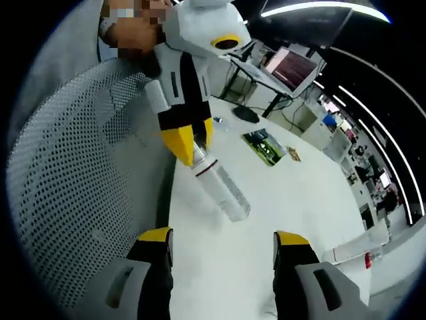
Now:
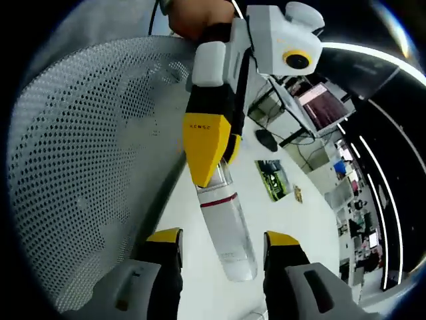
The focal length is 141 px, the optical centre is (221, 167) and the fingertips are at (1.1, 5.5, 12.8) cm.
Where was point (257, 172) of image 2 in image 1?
[246, 144]
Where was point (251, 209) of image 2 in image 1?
[251, 178]
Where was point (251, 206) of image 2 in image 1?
[250, 175]
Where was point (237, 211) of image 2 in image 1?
[217, 173]
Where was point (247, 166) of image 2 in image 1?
[236, 142]
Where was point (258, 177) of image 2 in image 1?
[248, 148]
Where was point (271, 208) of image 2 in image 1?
[270, 172]
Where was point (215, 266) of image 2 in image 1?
[231, 231]
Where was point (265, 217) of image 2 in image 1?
[267, 182]
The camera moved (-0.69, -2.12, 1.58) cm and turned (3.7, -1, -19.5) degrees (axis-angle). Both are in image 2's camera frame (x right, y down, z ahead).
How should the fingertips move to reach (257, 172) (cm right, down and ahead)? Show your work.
Same point in image 1: (246, 144)
Lens distortion: small
Corrected for the turn = (246, 144) rotated by (-3.7, 1, 19.5) degrees = (253, 163)
Disparity in y = 163 - 172 = -9 px, too small to triangulate
Depth: about 33.8 cm
Right of the camera: about 8.9 cm
Down from the camera: about 1.2 cm
Offset = (right, down, depth) - fingertips = (8.9, 1.2, 33.8) - (1.1, 5.5, 12.8) = (7.8, -4.3, 21.0) cm
Between the fingers? no
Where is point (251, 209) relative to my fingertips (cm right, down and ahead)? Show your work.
Same point in image 1: (251, 178)
Lens distortion: too large to triangulate
Depth: about 26.6 cm
Right of the camera: about 6.0 cm
Down from the camera: about 8.3 cm
Offset = (right, down, depth) - fingertips = (6.0, 8.3, 26.6) - (1.1, 5.5, 12.8) = (4.9, 2.8, 13.8) cm
Between the fingers? no
